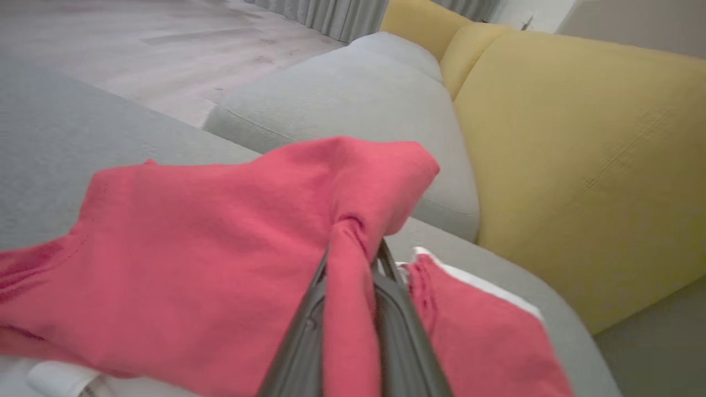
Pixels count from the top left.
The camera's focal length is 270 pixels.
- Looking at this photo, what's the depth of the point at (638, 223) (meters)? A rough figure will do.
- 0.37 meters
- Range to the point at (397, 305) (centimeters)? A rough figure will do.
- 7 centimeters
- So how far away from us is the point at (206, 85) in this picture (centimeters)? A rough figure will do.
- 122 centimeters
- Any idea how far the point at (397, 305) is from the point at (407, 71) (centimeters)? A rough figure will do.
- 124 centimeters
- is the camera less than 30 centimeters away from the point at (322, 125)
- no
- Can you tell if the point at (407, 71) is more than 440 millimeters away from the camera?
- yes
